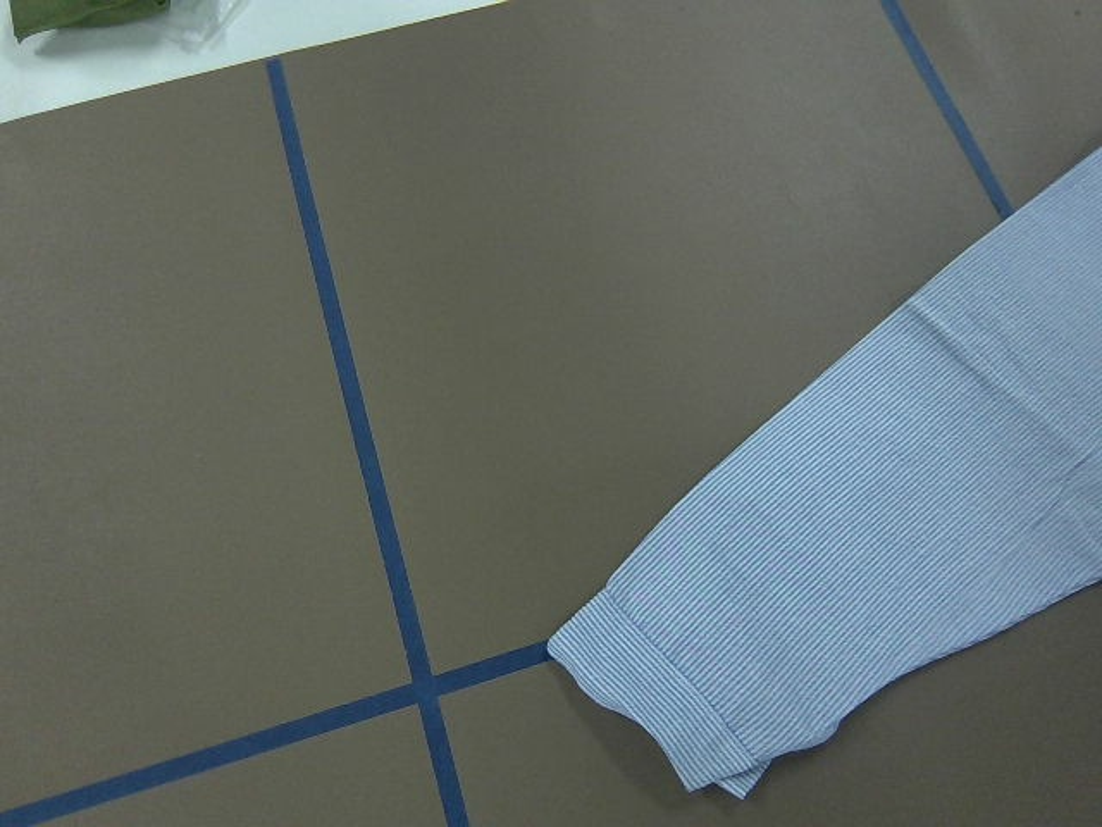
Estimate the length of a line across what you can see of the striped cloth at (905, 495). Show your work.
Physical size ≈ 15.5 cm
Endpoints: (811, 385), (1014, 622)
Size in the image = sqrt((1014 - 811)^2 + (622 - 385)^2) = 312 px
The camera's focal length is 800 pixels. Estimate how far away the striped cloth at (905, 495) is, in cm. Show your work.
Distance = focal length * physical size / size in the image = 800 * 15.5 / 312 = 39.7 cm
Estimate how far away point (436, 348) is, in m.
0.447
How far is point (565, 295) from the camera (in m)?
0.458
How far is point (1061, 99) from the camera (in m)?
0.504
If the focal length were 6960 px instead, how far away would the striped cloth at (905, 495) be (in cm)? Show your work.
Distance = focal length * physical size / size in the image = 6960 * 15.5 / 312 = 345.8 cm
